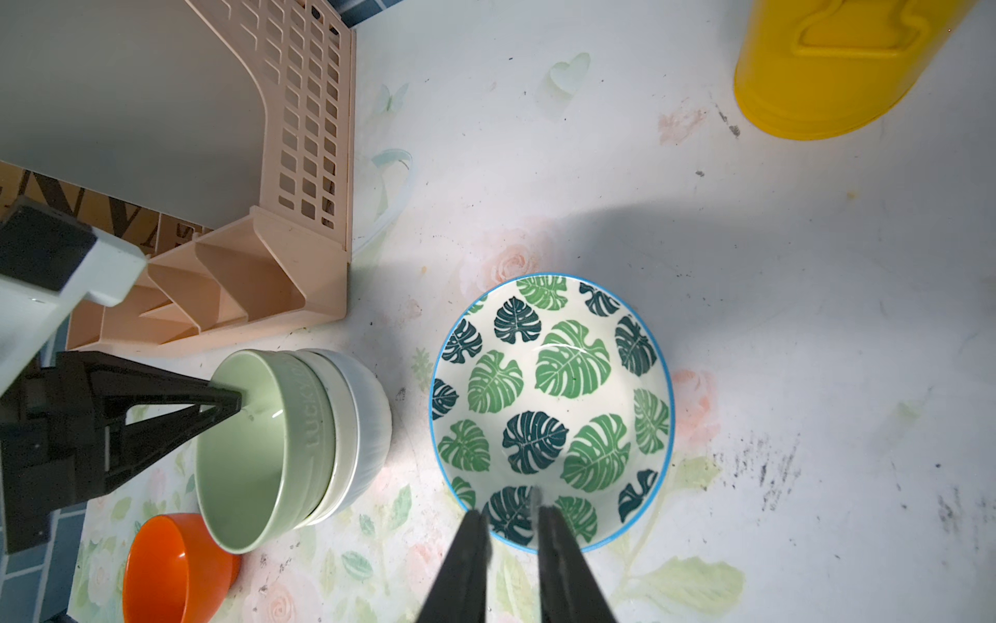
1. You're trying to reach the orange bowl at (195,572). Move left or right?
Looks like left.
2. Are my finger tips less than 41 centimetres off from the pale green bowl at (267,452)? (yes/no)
yes
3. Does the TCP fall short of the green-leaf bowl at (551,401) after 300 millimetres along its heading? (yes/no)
no
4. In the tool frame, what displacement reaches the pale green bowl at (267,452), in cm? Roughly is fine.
The fingertips will meet the pale green bowl at (267,452) after a gripper-frame move of 18 centimetres left, 11 centimetres down and 13 centimetres forward.
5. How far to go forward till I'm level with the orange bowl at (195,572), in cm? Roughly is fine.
12 centimetres or so.
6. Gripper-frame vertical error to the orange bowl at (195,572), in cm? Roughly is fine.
In the end effector's frame, the vertical correction needed to align with the orange bowl at (195,572) is 23 centimetres down.
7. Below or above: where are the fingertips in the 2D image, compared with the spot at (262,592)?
The fingertips appear above the spot at (262,592) in the 2D image.
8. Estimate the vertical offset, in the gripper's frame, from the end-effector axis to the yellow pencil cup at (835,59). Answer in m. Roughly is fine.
Go 0.12 metres up.
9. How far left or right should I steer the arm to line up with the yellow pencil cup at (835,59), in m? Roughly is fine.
Best guess: 0.16 metres right.
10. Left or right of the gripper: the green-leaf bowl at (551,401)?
The answer is right.
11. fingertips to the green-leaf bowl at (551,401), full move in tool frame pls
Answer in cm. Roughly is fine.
Move 3 centimetres right, 5 centimetres down and 11 centimetres forward.
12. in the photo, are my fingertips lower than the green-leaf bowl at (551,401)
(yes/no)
Yes.
